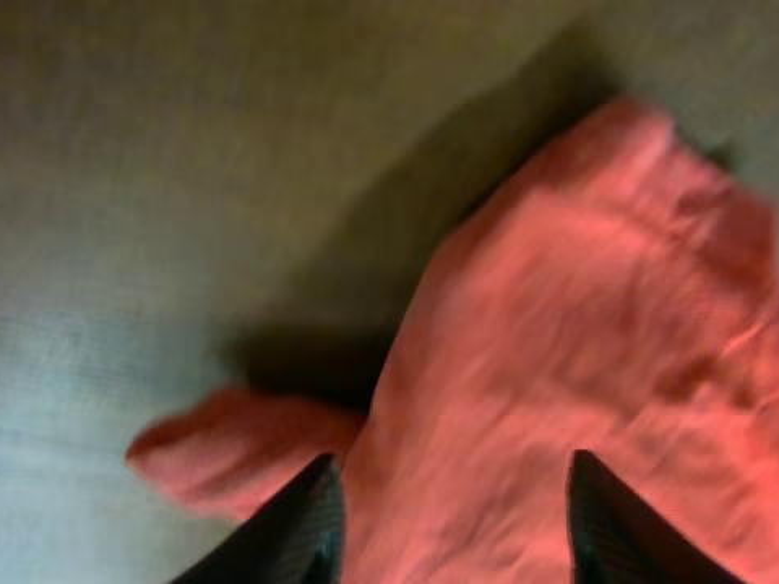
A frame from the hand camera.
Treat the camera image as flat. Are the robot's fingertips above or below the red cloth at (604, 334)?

Below.

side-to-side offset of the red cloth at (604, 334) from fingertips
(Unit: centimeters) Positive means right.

+3.7

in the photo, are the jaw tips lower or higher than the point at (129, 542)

Higher.

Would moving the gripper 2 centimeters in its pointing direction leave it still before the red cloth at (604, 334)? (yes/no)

Yes.

